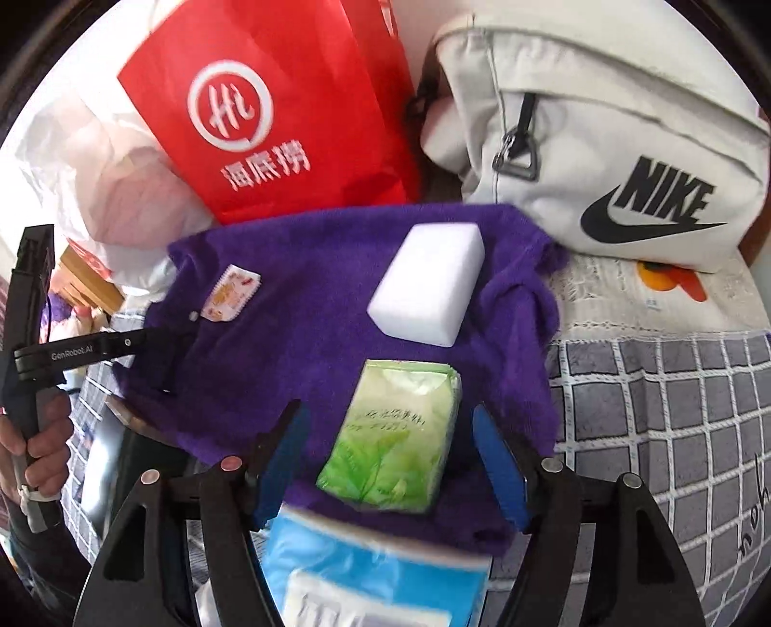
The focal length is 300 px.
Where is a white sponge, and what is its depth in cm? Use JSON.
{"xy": [429, 285], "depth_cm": 16.7}
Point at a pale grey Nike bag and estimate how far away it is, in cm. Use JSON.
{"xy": [603, 145], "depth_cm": 12.3}
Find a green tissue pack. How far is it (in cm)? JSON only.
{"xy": [395, 434], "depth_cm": 13.0}
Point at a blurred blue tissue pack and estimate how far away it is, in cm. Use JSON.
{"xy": [376, 565], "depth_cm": 8.1}
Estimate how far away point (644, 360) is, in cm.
14.2
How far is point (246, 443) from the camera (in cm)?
17.4
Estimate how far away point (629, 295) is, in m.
0.170
